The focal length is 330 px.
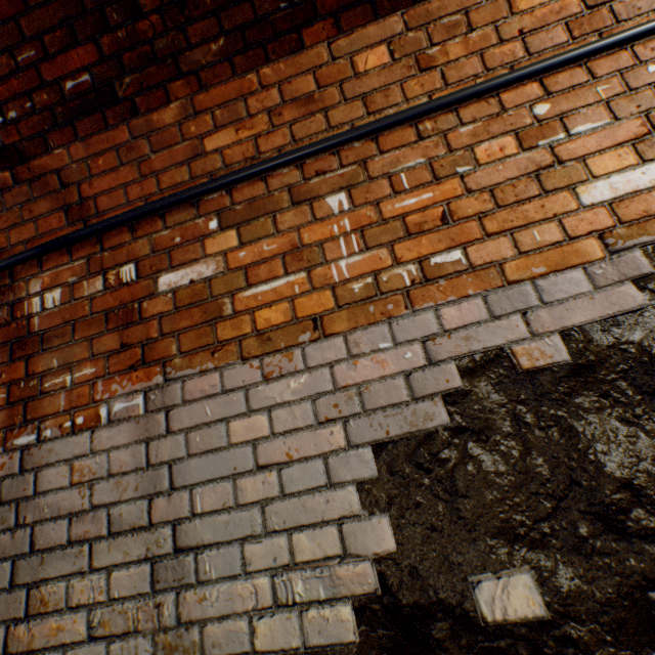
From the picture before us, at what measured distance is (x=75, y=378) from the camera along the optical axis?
131cm

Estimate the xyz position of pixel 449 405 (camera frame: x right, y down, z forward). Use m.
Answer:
(0.37, 0.24, 0.99)

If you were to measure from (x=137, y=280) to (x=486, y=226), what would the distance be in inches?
54.0

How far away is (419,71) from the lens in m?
1.30

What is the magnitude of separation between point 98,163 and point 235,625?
1.87m

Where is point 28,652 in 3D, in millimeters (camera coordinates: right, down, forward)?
(-952, 1034, 1042)

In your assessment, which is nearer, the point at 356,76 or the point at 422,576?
the point at 422,576

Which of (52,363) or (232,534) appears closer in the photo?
(232,534)

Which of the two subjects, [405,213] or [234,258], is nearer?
[405,213]

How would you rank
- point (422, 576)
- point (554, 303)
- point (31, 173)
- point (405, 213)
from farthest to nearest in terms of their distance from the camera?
point (31, 173), point (405, 213), point (554, 303), point (422, 576)

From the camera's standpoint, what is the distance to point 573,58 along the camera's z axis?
117 cm

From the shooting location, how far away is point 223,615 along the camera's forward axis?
0.96 metres

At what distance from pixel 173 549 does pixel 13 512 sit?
673 millimetres

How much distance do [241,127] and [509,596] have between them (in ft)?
5.99

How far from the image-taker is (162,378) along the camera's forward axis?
1.23 meters

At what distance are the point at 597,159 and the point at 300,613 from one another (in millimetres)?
1703

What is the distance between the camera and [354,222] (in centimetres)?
124

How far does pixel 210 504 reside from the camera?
1.06 meters

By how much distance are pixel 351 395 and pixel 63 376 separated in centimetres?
117

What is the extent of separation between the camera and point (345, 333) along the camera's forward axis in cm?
113

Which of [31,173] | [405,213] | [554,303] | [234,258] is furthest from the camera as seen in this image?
[31,173]

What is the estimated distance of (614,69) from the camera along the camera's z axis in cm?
117

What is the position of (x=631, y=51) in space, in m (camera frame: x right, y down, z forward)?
(1.09, -0.99, 1.17)
